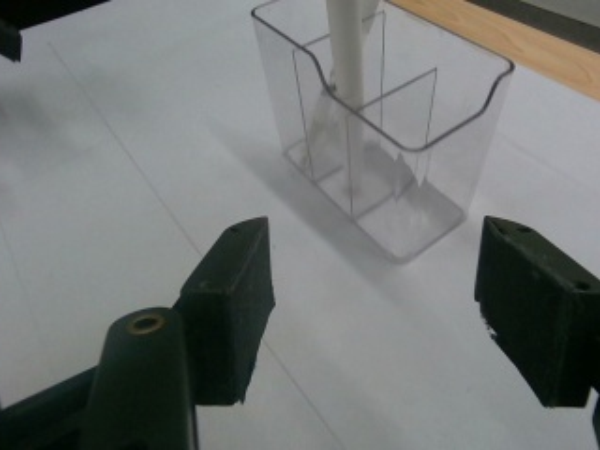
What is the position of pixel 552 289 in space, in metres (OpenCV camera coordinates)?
(0.046, 0.012, 0.070)

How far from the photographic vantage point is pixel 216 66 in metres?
0.38

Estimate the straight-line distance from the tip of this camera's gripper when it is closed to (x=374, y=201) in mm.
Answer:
102

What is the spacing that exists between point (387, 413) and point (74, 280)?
0.630 ft

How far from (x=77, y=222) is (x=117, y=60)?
198 mm

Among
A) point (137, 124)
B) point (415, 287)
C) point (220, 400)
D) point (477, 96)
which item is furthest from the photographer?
point (137, 124)

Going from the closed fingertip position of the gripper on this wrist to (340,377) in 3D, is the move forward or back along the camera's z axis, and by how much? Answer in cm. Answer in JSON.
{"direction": "forward", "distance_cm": 8.2}

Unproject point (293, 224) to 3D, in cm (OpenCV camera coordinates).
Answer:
(-0.3, -0.1, 25.3)

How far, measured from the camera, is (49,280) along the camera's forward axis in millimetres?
252

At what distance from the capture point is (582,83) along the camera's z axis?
33.1 cm

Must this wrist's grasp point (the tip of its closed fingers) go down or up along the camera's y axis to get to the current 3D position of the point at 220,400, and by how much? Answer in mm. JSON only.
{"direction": "down", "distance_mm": 24}

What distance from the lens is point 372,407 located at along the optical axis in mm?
182

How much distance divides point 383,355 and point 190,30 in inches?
14.79

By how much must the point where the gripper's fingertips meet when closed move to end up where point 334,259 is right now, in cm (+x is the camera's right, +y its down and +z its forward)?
(0.1, 1.2, 12.2)

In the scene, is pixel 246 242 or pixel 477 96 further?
pixel 477 96

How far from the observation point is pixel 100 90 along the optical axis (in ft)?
1.22

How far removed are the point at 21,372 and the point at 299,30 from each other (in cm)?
23.2

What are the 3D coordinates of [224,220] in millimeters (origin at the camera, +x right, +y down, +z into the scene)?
(-47, -3, 262)

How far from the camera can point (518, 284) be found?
3.18 inches

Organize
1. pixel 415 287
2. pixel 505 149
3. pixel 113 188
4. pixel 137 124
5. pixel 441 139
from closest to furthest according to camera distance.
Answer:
pixel 441 139
pixel 415 287
pixel 505 149
pixel 113 188
pixel 137 124

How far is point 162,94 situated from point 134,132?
0.05 meters

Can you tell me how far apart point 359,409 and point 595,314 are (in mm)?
138

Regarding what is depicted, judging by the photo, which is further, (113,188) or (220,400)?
(113,188)

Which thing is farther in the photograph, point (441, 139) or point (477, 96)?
point (477, 96)

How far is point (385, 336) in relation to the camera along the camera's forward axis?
0.661ft

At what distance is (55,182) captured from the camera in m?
0.31

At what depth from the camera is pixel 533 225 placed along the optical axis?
22.8cm
